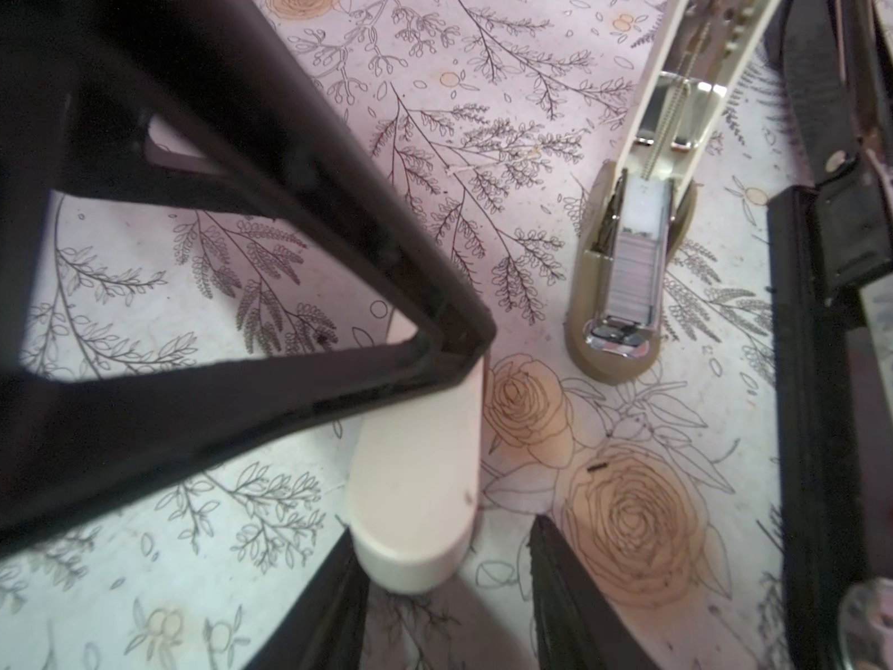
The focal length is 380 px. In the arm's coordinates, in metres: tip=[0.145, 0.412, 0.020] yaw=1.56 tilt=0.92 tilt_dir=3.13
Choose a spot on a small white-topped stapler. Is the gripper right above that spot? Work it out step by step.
Small white-topped stapler: pixel (708, 38)
Spot straight below the gripper: (446, 540)
Offset right in the picture ≈ 0.069 m
Offset up in the picture ≈ 0.111 m
Picture right, in the arm's axes = (cos(yaw), sin(yaw)) = (cos(1.56), sin(1.56)) = (0.011, 1.000)
Picture up, in the arm's axes = (-sin(yaw), cos(yaw)) = (-1.000, 0.011)
Move = offset right × picture right + offset up × picture up = 0.069 × (0.011, 1.000) + 0.111 × (-1.000, 0.011) = (-0.110, 0.070) m
Goal = tip + move = (0.145, 0.412) + (-0.110, 0.070) = (0.035, 0.482) m
Distance to move = √((-0.110)² + 0.070²) = 0.130 m
Lined up (within 0.02 m)? 0.130 ≥ 0.02, so no
